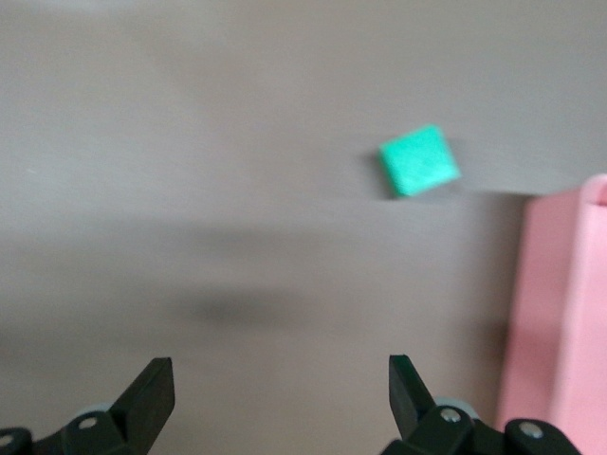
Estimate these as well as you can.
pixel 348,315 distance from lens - 37.2 centimetres
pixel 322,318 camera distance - 37.4 centimetres
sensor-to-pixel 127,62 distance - 38.3 centimetres
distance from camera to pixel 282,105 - 36.9 centimetres
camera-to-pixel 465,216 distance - 35.6 centimetres
